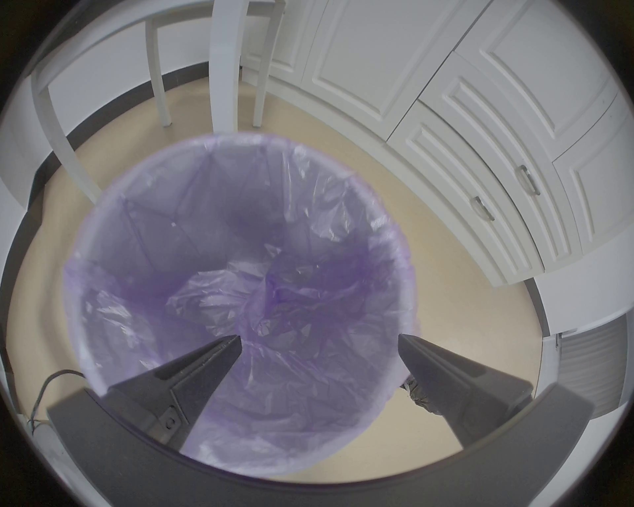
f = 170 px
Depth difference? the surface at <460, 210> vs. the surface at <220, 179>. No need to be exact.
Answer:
366 millimetres
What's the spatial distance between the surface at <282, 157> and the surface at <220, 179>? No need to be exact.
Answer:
55 millimetres
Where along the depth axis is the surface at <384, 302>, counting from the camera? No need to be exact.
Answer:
116 millimetres
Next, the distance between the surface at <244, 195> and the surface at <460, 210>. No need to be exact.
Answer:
681 millimetres
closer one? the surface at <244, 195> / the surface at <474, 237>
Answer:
the surface at <244, 195>
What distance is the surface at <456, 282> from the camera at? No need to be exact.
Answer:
485 millimetres
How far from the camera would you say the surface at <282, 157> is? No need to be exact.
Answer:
127 millimetres
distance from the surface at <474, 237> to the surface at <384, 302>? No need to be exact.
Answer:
698 millimetres
